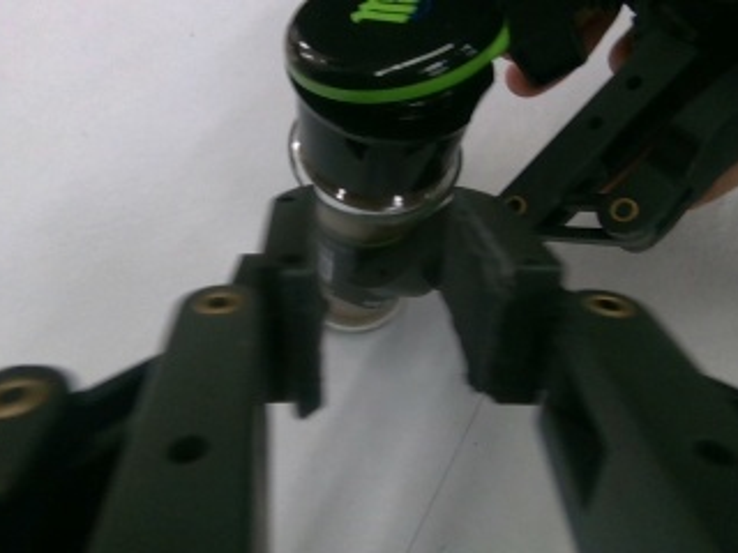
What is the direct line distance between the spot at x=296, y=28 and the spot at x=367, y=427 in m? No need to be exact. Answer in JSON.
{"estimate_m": 0.12}
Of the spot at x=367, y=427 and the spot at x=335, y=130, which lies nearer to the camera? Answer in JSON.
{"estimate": "spot at x=335, y=130"}
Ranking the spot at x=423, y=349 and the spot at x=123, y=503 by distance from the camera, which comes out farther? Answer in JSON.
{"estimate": "spot at x=423, y=349"}
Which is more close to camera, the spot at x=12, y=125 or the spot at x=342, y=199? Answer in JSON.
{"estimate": "spot at x=342, y=199"}
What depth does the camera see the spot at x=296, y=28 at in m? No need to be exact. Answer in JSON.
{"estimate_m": 0.09}
